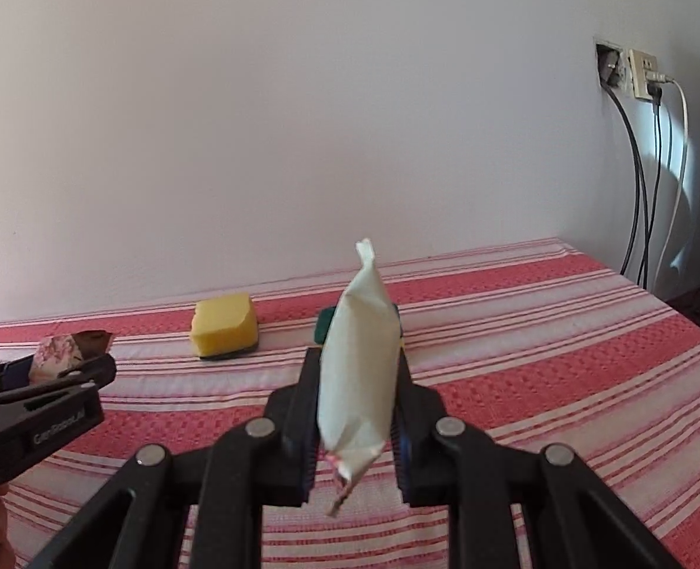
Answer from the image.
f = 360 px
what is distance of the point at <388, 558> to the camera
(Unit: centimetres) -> ~13.3 cm.
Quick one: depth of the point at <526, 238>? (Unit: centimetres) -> ~46.2 cm.
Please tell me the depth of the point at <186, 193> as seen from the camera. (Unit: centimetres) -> ~37.9 cm.
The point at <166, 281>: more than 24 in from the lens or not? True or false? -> False.
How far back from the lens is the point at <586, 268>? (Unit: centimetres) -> ~36.8 cm.
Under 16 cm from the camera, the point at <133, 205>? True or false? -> False.
